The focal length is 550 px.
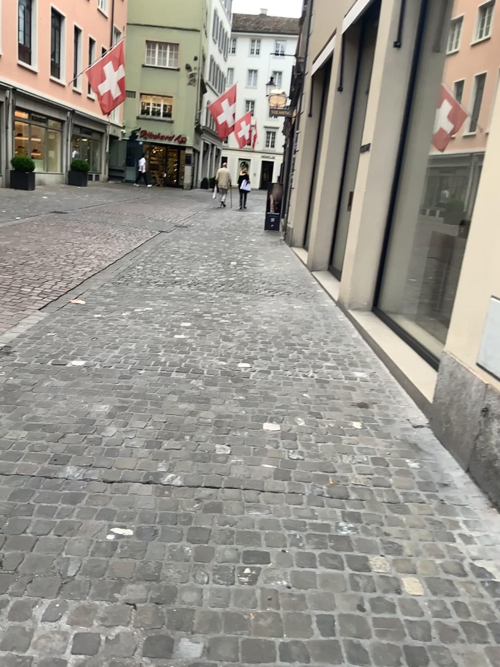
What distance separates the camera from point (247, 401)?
11.5 feet

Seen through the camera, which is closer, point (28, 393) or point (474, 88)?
point (474, 88)

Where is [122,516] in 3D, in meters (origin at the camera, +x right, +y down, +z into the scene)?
(-0.51, 0.76, 2.22)

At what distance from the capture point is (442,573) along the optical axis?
2.06 metres

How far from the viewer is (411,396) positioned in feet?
11.6

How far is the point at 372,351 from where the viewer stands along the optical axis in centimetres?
467

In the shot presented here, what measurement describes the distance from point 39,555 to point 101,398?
143 centimetres

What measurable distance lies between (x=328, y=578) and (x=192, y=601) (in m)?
0.49

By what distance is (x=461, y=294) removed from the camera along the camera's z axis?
2.95 meters

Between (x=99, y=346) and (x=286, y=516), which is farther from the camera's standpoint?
(x=99, y=346)

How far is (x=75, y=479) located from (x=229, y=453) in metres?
0.77

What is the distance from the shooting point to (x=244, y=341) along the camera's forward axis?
472 centimetres

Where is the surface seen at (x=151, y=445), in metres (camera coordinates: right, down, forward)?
(-0.50, 0.61, 2.83)

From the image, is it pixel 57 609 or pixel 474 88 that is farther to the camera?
pixel 474 88

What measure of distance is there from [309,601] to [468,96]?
2662 millimetres

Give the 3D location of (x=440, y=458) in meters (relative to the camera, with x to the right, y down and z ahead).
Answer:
(1.02, 0.70, 2.94)

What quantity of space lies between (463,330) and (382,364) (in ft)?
4.85

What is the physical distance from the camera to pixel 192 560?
201cm

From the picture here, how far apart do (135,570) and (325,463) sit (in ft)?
3.88

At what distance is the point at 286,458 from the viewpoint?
2.82 metres

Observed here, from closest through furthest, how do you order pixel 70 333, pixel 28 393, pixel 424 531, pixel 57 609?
pixel 57 609, pixel 424 531, pixel 28 393, pixel 70 333

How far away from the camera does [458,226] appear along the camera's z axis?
3027 mm

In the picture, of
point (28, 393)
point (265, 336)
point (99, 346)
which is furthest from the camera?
point (265, 336)
